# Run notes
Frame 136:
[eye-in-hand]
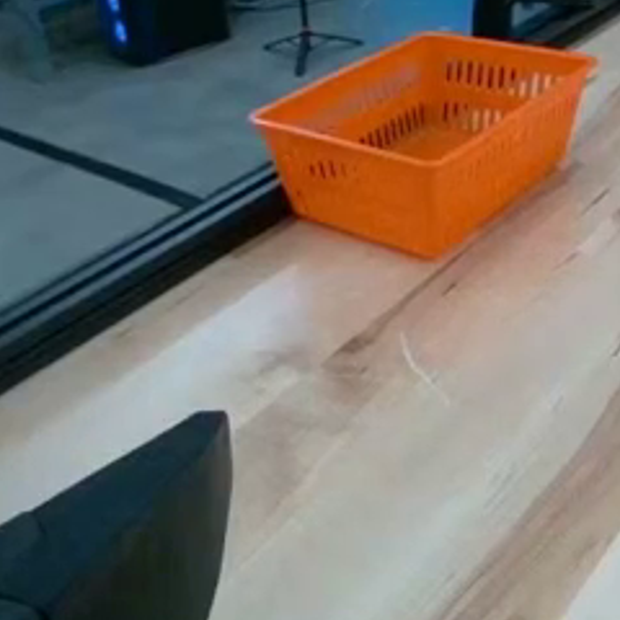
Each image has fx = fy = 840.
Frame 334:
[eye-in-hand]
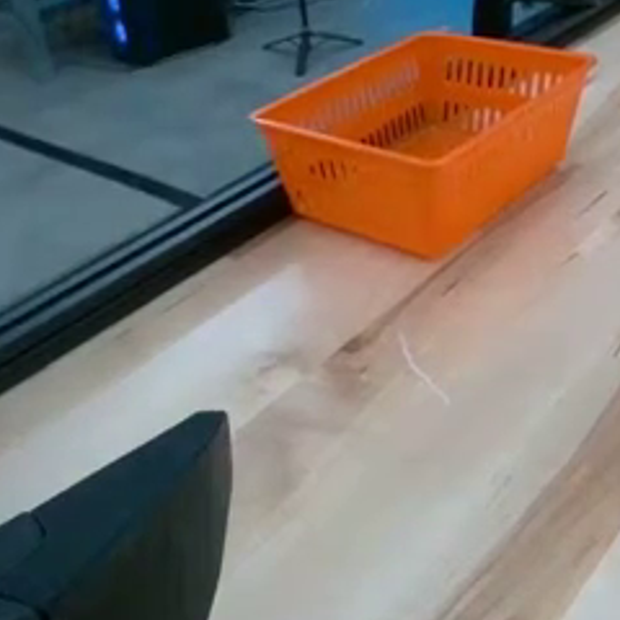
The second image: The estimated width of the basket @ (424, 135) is 165 millimetres.
